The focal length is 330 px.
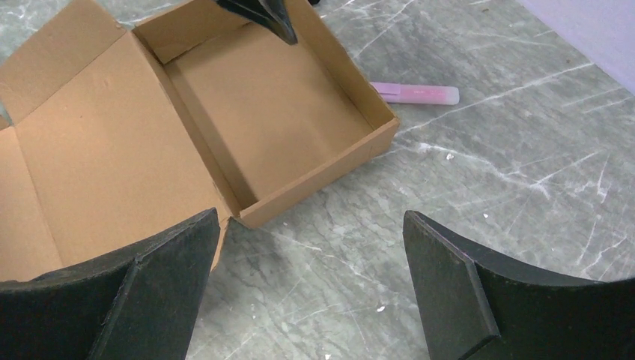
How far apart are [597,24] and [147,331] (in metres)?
0.562

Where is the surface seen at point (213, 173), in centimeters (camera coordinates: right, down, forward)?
(-11.0, -0.5, 32.3)

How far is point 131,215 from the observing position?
0.325m

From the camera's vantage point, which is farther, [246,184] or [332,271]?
[246,184]

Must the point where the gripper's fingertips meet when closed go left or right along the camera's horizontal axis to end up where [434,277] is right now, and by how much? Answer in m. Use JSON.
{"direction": "right", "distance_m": 0.043}

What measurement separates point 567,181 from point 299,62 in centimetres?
35.1

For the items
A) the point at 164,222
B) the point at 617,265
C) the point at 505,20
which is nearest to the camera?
the point at 164,222

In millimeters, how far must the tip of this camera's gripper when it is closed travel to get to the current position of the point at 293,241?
200

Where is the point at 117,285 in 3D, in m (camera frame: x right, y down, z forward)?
(-0.049, 0.026, 0.077)

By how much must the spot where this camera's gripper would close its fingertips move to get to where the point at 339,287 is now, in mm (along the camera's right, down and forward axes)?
(22, 91, 177)

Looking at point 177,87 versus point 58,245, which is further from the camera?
point 177,87

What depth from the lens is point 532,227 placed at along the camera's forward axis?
1.150ft

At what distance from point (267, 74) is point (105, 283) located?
373 mm

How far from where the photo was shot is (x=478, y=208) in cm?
35.7

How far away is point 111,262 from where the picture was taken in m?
0.087

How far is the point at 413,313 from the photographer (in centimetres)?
31.9

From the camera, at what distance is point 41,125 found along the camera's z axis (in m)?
0.370

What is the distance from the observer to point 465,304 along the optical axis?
0.085m

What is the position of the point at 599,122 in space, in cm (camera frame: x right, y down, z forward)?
(34.1, -6.9, 39.7)

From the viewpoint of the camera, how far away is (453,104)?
1.302ft

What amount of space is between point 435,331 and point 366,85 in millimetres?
279

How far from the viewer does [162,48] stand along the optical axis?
40.0cm

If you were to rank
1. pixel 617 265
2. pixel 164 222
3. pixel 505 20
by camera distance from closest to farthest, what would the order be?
pixel 164 222 → pixel 617 265 → pixel 505 20

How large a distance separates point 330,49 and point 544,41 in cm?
30.4

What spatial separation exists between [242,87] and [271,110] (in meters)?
0.051

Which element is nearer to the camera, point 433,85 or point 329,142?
point 329,142

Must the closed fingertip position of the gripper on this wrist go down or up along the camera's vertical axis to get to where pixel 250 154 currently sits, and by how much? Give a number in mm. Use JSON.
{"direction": "up", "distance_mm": 47}
